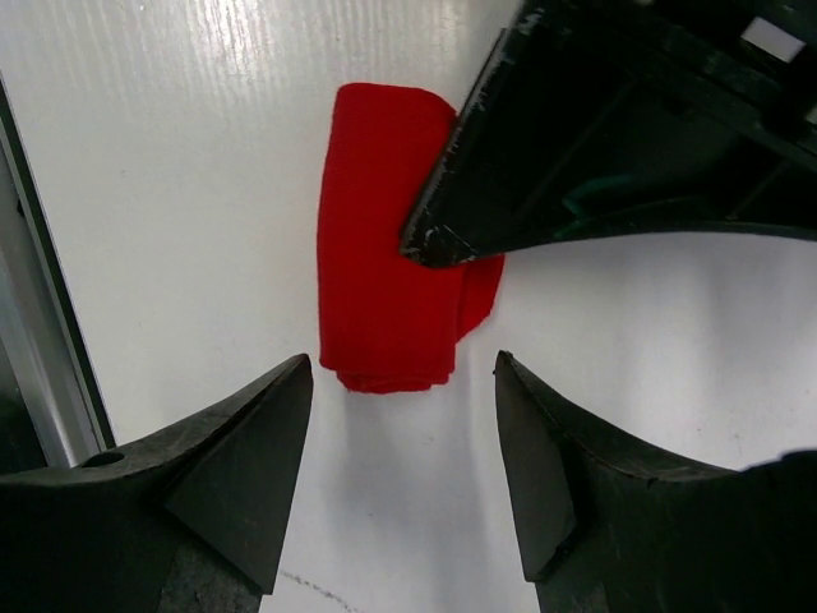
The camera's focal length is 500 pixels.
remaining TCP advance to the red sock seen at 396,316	0.016 m
